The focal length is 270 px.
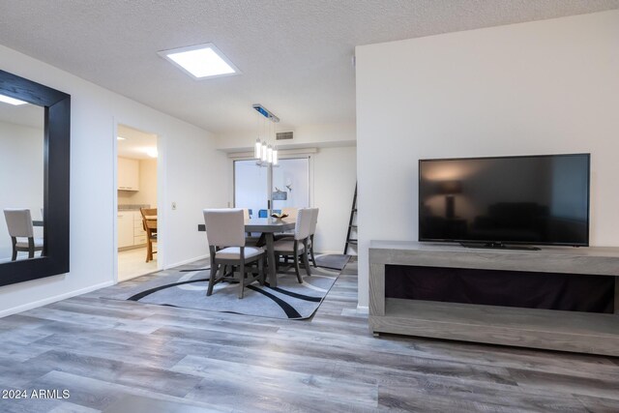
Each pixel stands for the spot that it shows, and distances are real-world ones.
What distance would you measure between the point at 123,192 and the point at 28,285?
16.0 ft

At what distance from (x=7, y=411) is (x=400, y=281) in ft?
8.18

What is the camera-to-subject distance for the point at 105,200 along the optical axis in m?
3.25

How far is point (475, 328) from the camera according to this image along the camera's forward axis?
1787mm

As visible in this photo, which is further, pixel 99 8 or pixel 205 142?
pixel 205 142

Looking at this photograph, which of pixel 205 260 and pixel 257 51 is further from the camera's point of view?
pixel 205 260

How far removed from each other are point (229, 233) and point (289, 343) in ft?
4.47

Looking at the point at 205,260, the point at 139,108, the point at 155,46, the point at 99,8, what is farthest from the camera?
the point at 205,260

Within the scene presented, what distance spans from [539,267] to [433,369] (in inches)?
36.7

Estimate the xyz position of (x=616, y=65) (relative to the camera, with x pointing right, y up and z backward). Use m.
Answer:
(2.28, 1.05, -1.99)

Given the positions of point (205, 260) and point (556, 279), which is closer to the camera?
point (556, 279)

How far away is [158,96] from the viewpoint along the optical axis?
11.5 feet

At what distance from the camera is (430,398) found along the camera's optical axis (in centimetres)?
133

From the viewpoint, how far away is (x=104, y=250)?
10.6 ft

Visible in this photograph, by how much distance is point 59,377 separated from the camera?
151 centimetres

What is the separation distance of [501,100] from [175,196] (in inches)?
172

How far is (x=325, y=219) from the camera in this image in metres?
5.45

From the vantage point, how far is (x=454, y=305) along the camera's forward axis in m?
2.14

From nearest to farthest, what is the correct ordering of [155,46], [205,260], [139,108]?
[155,46]
[139,108]
[205,260]

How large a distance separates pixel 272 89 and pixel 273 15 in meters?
1.36

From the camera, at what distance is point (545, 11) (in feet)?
6.49

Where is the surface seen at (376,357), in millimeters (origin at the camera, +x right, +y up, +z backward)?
(425, -955, -1697)

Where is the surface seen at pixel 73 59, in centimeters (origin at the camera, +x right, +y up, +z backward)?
(-229, 142, -260)
